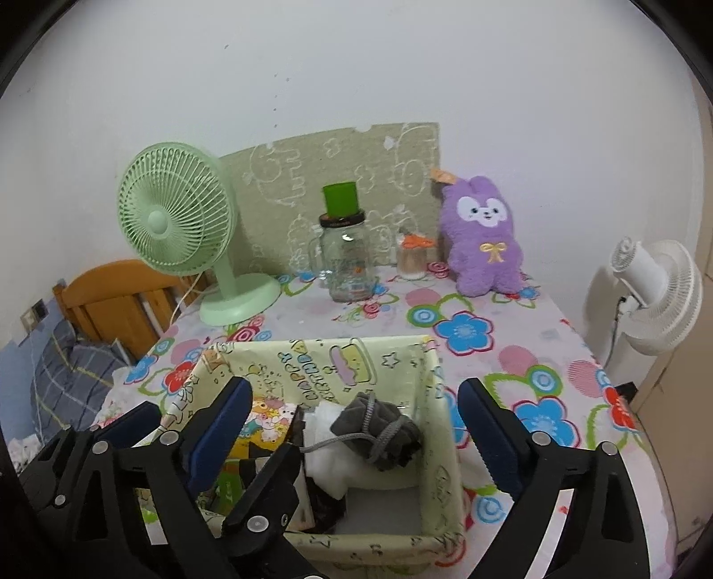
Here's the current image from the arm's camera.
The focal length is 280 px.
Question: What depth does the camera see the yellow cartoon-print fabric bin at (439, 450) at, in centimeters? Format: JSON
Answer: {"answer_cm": 12.9}

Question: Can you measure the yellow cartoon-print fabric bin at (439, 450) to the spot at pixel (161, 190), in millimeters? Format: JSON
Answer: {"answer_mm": 415}

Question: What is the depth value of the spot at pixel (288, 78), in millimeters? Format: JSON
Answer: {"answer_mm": 374}

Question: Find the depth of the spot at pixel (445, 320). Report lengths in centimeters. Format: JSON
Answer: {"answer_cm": 37.5}

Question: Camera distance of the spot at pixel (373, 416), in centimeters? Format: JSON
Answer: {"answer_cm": 17.2}

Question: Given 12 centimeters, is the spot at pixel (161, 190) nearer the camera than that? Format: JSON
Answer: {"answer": false}

